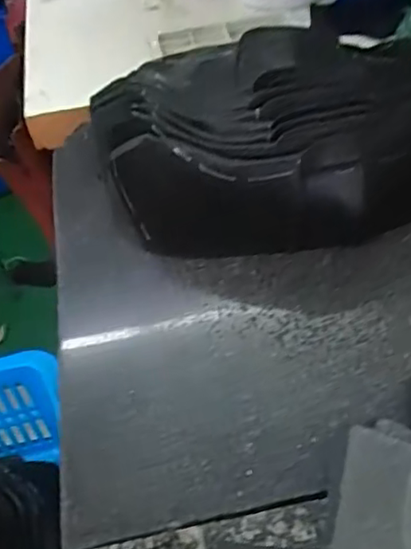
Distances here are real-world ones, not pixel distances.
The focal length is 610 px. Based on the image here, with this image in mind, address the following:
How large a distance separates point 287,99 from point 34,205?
1.303ft

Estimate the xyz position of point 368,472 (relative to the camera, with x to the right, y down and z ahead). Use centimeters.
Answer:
(7.2, 8.8, 26.2)

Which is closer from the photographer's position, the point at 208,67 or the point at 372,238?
the point at 372,238

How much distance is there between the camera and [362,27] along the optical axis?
574mm

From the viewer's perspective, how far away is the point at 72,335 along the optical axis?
36.3 centimetres

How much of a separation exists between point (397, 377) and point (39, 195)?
47.4cm

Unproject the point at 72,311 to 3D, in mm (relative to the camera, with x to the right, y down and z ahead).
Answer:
(-81, 23, 376)

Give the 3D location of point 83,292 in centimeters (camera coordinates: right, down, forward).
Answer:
(-7.6, 1.2, 38.8)

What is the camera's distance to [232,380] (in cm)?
33.0

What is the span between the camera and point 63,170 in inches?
18.40

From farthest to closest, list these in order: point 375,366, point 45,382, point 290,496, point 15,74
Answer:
point 45,382 → point 15,74 → point 375,366 → point 290,496

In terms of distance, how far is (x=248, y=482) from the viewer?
0.943 feet

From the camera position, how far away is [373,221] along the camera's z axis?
0.377 m

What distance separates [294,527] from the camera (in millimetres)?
267

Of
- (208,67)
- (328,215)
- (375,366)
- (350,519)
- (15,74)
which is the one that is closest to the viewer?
(350,519)

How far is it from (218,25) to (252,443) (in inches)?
18.37

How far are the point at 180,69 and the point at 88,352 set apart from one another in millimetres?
211

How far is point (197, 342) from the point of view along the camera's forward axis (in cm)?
34.8

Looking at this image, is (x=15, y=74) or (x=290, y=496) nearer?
(x=290, y=496)

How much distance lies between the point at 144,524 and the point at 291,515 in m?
0.069

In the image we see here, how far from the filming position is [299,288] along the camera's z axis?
0.364m

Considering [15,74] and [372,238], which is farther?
[15,74]

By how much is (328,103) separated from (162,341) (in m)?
0.170
